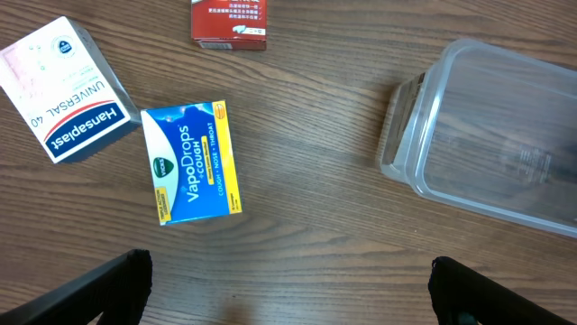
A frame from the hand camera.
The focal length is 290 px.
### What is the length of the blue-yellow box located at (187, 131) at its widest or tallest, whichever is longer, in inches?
4.3in

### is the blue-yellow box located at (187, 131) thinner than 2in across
no

